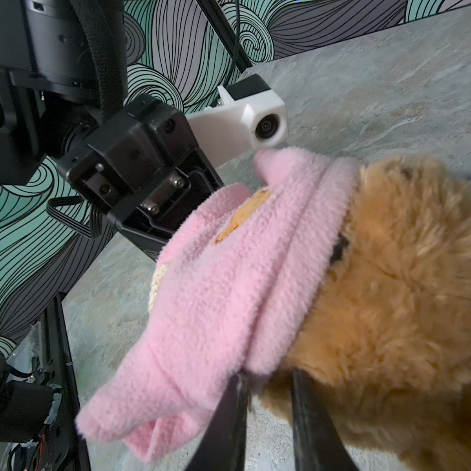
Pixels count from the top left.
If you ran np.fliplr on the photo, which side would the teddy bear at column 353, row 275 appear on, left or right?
left

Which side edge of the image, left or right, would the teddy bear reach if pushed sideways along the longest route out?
left

